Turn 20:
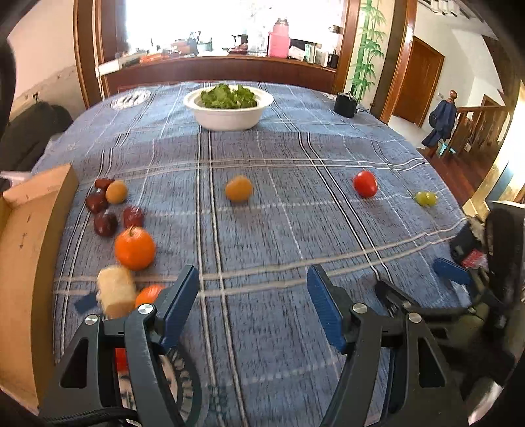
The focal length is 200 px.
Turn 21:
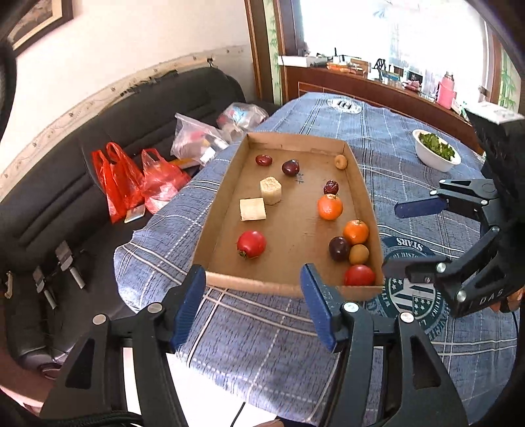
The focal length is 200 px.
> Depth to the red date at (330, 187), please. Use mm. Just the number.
287
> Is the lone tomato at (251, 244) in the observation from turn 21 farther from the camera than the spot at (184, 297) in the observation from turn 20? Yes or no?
Yes
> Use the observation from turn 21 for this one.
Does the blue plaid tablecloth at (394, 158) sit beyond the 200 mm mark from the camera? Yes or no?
Yes
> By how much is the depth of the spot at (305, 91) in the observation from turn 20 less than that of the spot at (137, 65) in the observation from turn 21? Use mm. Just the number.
320
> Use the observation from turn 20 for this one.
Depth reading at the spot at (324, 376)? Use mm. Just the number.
103
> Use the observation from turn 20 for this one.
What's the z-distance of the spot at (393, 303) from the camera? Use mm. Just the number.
120
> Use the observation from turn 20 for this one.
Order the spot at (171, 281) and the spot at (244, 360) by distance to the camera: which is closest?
spot at (244, 360)
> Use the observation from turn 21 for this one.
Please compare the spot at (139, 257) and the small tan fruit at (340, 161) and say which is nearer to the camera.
spot at (139, 257)
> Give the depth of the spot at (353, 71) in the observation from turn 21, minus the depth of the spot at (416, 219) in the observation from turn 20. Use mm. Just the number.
523
